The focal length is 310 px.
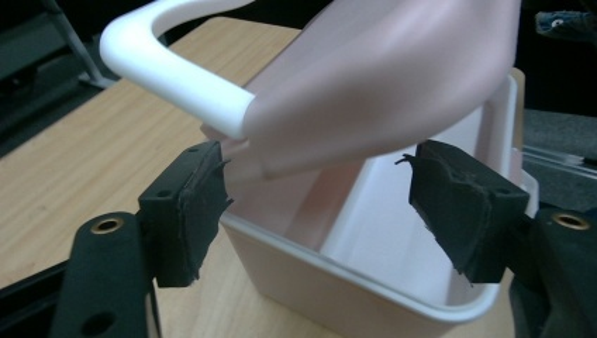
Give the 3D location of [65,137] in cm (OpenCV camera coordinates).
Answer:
(-32.8, -4.5, 42.6)

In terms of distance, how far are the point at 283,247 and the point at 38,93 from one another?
2.20m

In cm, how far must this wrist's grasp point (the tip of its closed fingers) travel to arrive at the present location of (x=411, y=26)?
5.3

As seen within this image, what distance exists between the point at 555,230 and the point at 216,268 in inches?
10.67

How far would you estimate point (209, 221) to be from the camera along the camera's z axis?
90mm

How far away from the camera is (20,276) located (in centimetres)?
29.1

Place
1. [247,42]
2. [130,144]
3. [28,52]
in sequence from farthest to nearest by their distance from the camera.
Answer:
[28,52], [247,42], [130,144]

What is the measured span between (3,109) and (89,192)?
1895 millimetres

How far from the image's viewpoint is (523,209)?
7.2cm

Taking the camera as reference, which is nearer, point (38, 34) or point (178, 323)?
point (178, 323)

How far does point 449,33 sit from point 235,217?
0.14m

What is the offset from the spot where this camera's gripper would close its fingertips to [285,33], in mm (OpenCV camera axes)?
(-31, -261, 488)

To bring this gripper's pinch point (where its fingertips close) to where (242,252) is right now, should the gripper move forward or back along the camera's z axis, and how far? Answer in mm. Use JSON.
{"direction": "forward", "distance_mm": 96}

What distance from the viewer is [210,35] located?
60.5 centimetres

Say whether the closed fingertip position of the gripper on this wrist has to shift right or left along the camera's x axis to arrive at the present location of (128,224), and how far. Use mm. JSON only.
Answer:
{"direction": "left", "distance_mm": 44}

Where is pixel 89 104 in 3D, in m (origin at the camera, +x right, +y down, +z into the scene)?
(-0.327, -0.100, 0.473)

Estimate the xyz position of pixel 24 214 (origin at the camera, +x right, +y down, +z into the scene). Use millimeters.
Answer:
(-308, 51, 340)

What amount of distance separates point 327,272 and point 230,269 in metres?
0.15

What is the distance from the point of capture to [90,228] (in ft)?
0.23

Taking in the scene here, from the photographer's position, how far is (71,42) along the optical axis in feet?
5.08

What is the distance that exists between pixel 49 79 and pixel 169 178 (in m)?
2.33

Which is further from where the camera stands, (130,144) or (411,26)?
(130,144)

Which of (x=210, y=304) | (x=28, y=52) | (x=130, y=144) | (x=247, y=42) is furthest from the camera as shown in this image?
(x=28, y=52)

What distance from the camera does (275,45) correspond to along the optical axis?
22.21 inches

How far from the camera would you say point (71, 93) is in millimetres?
1713

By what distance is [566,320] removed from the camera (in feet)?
0.17

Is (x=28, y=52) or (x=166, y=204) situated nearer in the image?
(x=166, y=204)
